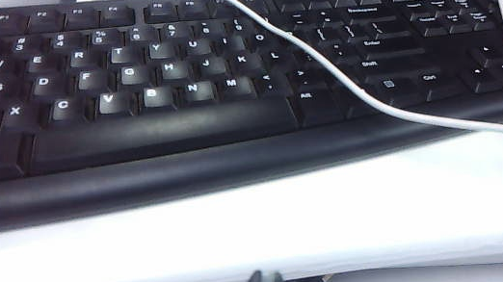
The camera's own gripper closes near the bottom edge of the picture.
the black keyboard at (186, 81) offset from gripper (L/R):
Left: 5.3 centimeters.
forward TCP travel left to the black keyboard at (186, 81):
12.9 centimeters.
